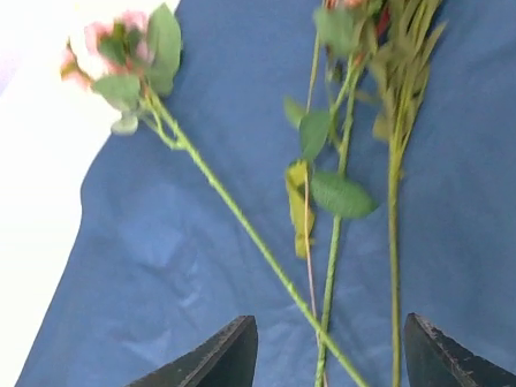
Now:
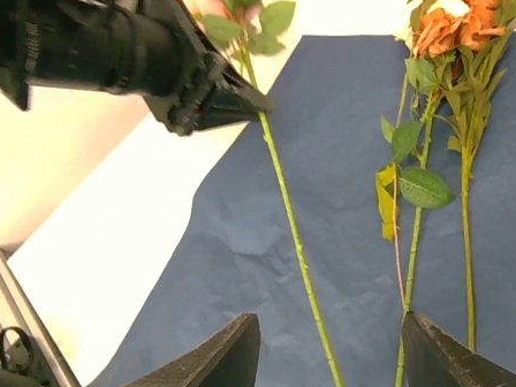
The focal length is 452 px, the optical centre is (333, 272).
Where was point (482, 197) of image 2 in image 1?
[412, 203]
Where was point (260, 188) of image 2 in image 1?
[156, 178]
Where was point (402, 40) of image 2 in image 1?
out of view
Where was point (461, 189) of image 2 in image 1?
[388, 193]
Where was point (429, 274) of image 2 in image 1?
[348, 304]
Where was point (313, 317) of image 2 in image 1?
hidden
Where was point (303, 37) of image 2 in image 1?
out of view
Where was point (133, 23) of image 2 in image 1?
out of view
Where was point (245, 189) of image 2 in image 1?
[140, 179]
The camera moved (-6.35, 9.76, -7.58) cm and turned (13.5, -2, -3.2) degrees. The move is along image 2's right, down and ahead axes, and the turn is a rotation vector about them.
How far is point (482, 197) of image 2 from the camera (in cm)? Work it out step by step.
Same point in image 1: (412, 203)
Lens distortion: small
Without the rotation = (412, 203) rotated by (-13.5, 2, 3.2) degrees = (429, 315)
Parallax in y = 315 - 197 = 118 px
Pixels from centre = 315 - 272 = 43 px
Depth = (focal length × move down - pixels from centre × move ahead) / parallax = (452 × 9.76 - 43 × (-7.58)) / 118 = (4411.52 - (-325.94)) / 118 = 4737.46 / 118 = 40.1 cm
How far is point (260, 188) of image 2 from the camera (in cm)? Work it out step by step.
Same point in image 1: (156, 178)
Lens distortion: small
Without the rotation = (156, 178) rotated by (-13.5, 2, 3.2) degrees = (180, 277)
Parallax in y = 277 - 188 = 89 px
Pixels from centre = 277 - 272 = 5 px
Depth = (focal length × move down - pixels from centre × move ahead) / parallax = (452 × 9.76 - 5 × (-7.58)) / 89 = (4411.52 - (-37.9)) / 89 = 4449.42 / 89 = 50.0 cm
